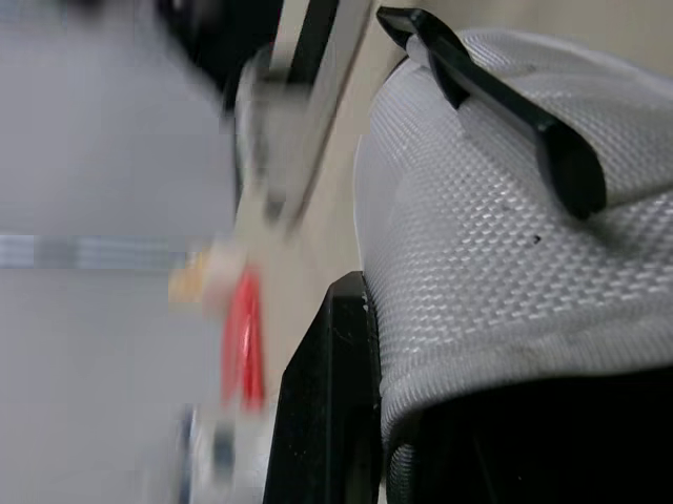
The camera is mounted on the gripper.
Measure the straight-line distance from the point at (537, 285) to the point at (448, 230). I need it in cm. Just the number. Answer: 1.5
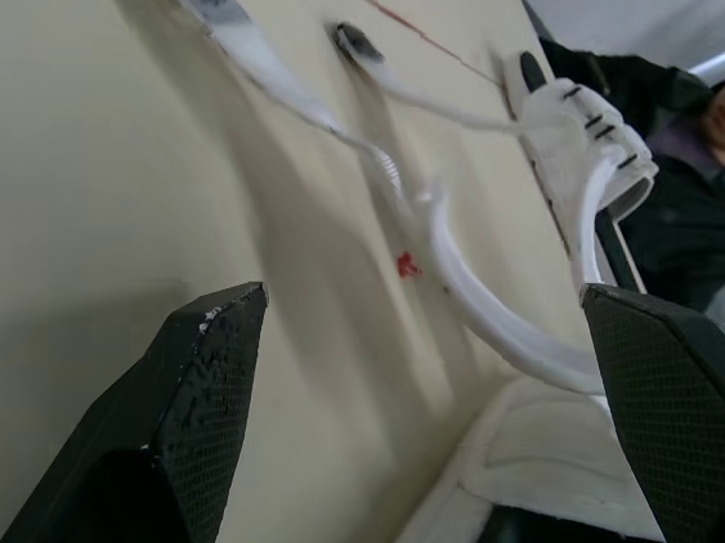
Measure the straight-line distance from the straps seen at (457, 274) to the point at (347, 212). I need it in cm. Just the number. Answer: 4.0
